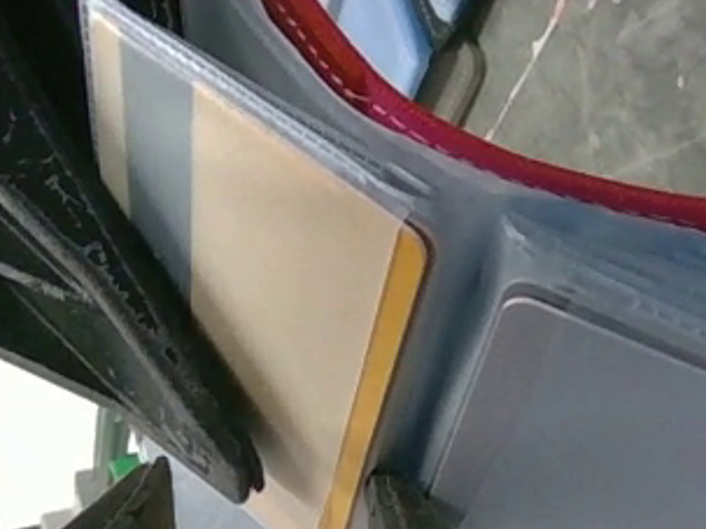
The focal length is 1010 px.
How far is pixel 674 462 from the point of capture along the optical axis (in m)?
0.110

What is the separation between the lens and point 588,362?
0.110 metres

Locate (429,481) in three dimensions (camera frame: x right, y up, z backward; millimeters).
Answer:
(10, -29, -134)

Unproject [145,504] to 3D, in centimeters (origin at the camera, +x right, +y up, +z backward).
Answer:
(-2.5, -2.9, -11.8)

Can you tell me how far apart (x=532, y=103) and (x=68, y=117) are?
5.97 inches

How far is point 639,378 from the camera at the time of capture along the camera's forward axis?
108mm

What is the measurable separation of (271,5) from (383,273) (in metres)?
0.044

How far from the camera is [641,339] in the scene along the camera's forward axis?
105 millimetres

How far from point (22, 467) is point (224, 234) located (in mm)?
2675

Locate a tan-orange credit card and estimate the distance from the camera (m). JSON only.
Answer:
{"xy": [278, 306], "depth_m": 0.134}

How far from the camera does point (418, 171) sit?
115 mm

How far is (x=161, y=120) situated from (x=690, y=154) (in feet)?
0.419

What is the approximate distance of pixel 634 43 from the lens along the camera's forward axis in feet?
0.758

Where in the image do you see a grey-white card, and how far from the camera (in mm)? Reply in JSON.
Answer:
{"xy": [695, 483], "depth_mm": 111}

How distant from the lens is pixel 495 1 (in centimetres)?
28.4

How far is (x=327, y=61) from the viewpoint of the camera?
132 millimetres

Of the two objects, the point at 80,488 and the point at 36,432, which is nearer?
the point at 80,488

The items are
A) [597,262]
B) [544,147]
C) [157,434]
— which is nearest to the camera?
[597,262]

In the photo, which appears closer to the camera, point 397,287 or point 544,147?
point 397,287
